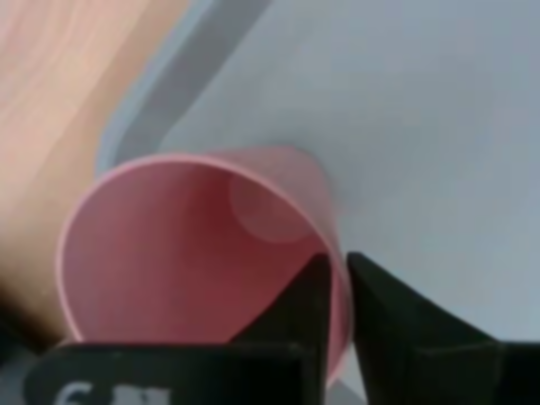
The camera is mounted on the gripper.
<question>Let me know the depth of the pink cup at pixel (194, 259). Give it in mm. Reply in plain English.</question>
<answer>Roughly 144 millimeters.</answer>
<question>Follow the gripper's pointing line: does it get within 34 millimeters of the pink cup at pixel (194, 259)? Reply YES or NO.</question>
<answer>NO</answer>
